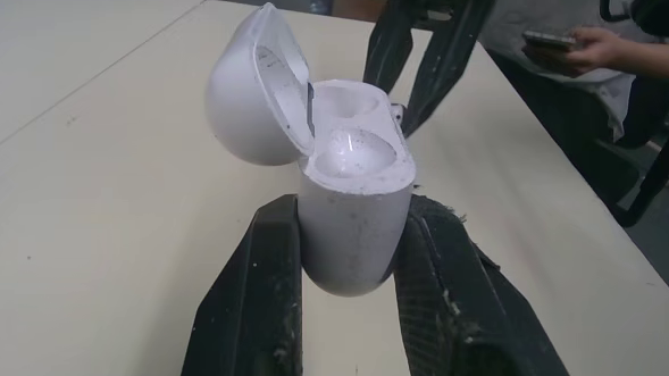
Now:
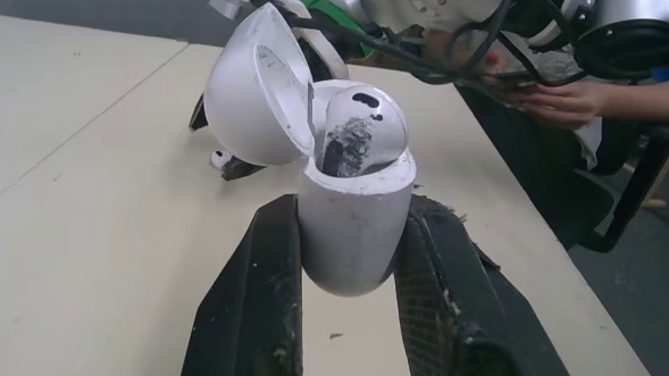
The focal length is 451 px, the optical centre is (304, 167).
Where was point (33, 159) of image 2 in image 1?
[42, 106]
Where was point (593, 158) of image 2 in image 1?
[620, 127]
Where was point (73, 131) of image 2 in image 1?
[83, 80]
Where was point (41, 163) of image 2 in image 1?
[50, 110]
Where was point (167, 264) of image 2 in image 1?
[178, 212]
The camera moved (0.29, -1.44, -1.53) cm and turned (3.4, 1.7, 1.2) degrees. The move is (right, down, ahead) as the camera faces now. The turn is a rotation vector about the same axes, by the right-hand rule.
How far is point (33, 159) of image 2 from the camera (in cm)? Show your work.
Same point in image 1: (42, 106)
Lens distortion: small
Without the rotation = (42, 106) rotated by (-3.4, -1.7, -1.2) degrees = (24, 138)
Shift in y = 138 - 159 = -21 px
Pixels from centre = 138 - 167 = -29 px
Depth = (focal length * move down - pixels from centre * move ahead) / shift = (451 * (-1.44) - (-29) * (-1.53)) / (-21) = (-649.44 - 44.37) / (-21) = -693.81 / (-21) = 33.0 cm
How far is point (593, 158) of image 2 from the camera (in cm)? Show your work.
Same point in image 1: (620, 127)
Lens distortion: too large to triangulate
Estimated depth: about 92.6 cm
